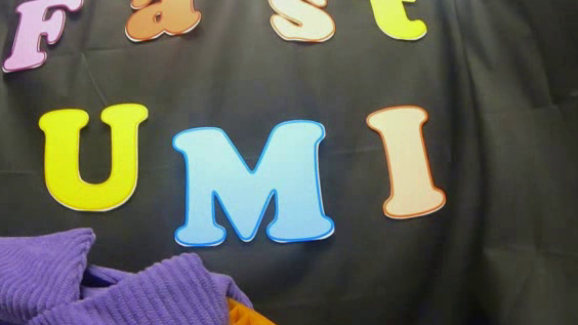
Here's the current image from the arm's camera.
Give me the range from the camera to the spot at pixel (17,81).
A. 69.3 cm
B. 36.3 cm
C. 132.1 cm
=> A
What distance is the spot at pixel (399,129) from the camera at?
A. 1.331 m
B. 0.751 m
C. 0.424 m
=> B
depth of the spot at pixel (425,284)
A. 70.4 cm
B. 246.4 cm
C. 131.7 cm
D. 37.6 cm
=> A
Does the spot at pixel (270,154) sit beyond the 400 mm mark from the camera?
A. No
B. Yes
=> B
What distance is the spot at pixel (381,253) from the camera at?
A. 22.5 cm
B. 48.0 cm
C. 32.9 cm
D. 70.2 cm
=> D
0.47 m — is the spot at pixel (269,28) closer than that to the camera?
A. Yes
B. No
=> B
